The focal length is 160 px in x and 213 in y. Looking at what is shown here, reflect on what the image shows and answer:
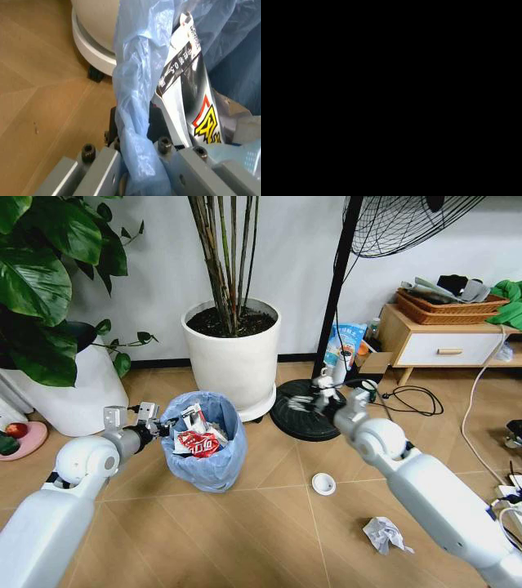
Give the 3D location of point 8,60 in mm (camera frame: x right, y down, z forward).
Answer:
(-448, -104, 567)

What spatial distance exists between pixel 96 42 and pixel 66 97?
0.574ft

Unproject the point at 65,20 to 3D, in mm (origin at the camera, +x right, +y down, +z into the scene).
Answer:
(-288, -257, 701)

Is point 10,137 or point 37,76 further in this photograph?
point 37,76

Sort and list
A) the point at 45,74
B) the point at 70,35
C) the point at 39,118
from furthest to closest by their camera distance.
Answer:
the point at 70,35 → the point at 45,74 → the point at 39,118

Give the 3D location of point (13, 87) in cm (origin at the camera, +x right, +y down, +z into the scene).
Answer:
(-40.0, -2.8, 52.7)

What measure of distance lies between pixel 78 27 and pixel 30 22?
284 millimetres

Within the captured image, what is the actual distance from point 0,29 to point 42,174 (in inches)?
19.61

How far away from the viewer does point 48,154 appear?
45.9 cm

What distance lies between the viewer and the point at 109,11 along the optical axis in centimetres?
39.3

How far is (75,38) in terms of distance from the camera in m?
0.56

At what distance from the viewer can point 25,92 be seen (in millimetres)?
527

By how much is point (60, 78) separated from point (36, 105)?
10.9 centimetres

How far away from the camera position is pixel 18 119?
484mm

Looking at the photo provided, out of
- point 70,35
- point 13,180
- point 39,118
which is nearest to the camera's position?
point 13,180

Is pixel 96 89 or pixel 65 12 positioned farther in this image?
pixel 65 12

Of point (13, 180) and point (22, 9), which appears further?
point (22, 9)

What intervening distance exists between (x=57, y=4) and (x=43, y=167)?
0.57 m

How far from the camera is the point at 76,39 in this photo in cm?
55.0

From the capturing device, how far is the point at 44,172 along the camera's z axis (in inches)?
17.15

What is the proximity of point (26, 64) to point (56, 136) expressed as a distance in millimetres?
257

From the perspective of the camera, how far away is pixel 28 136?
46.8cm

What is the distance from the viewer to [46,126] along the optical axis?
49.1cm
